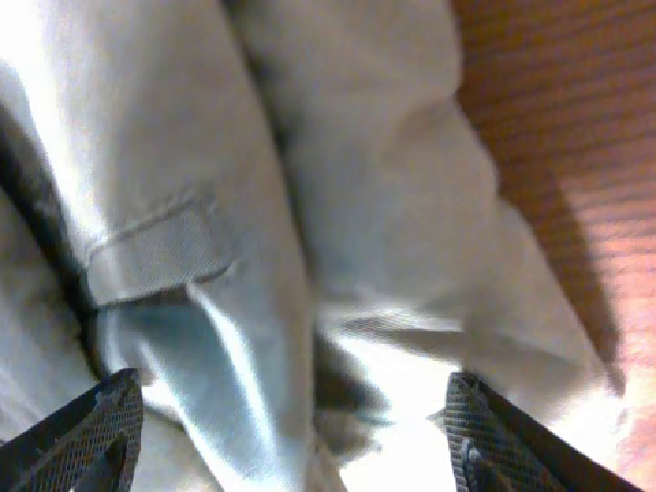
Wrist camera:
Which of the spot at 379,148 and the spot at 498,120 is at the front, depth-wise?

The spot at 379,148.

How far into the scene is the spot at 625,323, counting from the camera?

Roughly 12.8 cm.

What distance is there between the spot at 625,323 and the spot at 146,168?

Roughly 13.0 cm.

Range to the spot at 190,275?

Roughly 9.3 cm.

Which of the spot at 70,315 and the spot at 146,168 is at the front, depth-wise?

The spot at 146,168.

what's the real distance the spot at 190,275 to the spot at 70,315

Roughly 6.1 cm.

